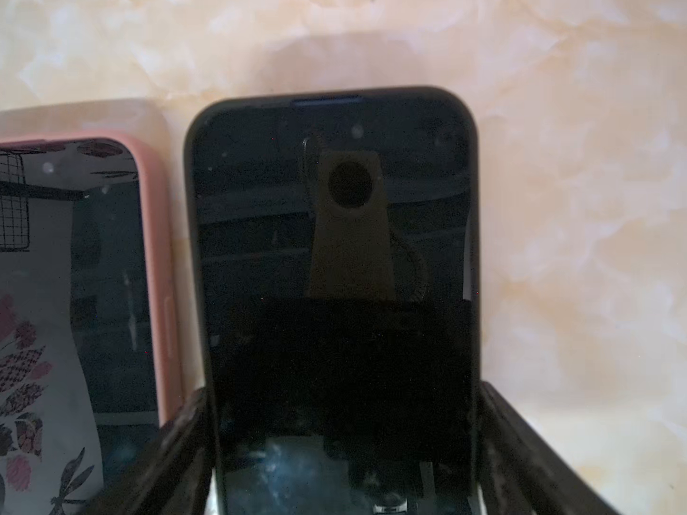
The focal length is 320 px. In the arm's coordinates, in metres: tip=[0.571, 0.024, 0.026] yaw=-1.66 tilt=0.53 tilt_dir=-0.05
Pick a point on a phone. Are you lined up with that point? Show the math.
Phone: at (37, 222)
Going straight down, the gripper lands at: (340, 387)
Error right in the picture: about -0.089 m
Error up in the picture: about 0.049 m
Picture right, in the arm's axes = (cos(yaw), sin(yaw)) = (cos(-1.66), sin(-1.66)) = (-0.089, -0.996)
Picture up, in the arm's axes = (-sin(yaw), cos(yaw)) = (0.996, -0.089)
Move = error right * picture right + error up * picture up = -0.089 * (-0.089, -0.996) + 0.049 * (0.996, -0.089) = (0.057, 0.084) m
Target = tip + move = (0.571, 0.024) + (0.057, 0.084) = (0.628, 0.108) m
Distance to move = sqrt(0.057^2 + 0.084^2) = 0.102 m
Lined up (within 0.02 m)? 0.102 >= 0.02, so no
